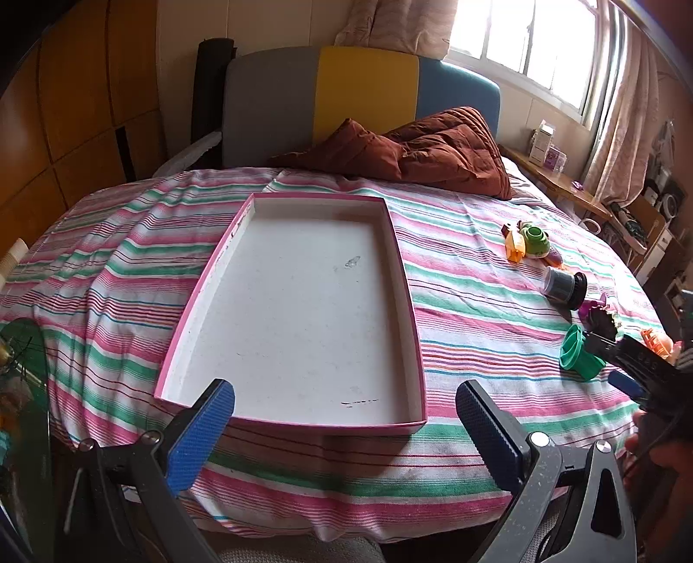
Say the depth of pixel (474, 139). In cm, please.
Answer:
51.8 cm
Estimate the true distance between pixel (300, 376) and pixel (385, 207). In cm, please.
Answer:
24.3 cm
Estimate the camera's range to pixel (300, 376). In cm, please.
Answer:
20.0 cm
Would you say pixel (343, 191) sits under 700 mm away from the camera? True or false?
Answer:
true
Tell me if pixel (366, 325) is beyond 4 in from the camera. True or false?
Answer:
true
